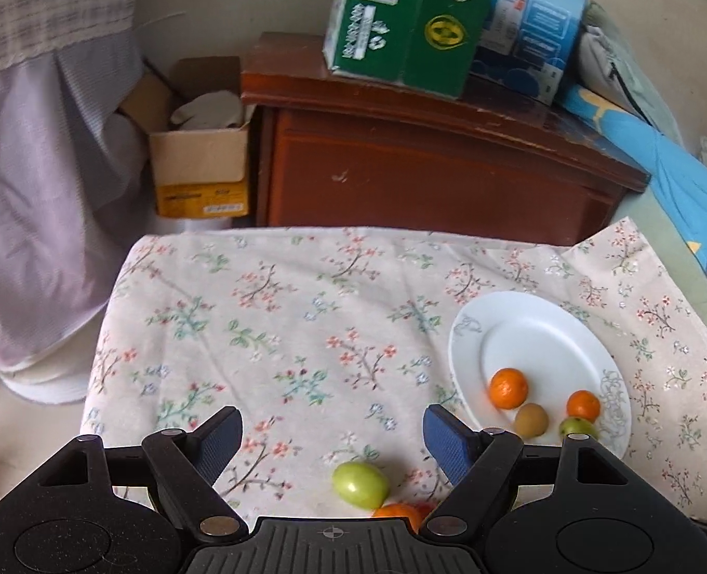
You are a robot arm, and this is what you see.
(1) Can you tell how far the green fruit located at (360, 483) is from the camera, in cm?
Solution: 20.3 centimetres
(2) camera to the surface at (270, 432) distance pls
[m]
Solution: 0.241 metres
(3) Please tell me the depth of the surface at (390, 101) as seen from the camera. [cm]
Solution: 29.8 centimetres
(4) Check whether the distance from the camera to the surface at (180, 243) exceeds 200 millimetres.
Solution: yes
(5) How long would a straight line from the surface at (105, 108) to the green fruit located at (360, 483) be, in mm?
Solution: 447 millimetres
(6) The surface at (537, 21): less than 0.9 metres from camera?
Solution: yes
